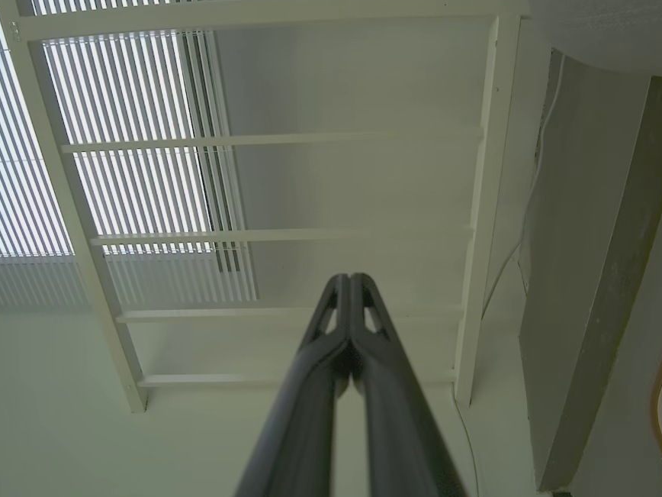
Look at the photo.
Which of these two is further from the camera: the point at column 32, row 468, the point at column 641, row 195? -> the point at column 32, row 468
Which of these two is further from the camera: the point at column 645, row 180, the point at column 58, row 317? -> the point at column 58, row 317
Depth of the point at column 206, row 474 from the viewer (cm)? -> 91 centimetres
For the log: distance between the point at column 32, row 468 and the point at column 206, row 474 (cm)? -> 48 centimetres
Depth to the point at column 154, row 388, please. Use cm. -> 102 centimetres
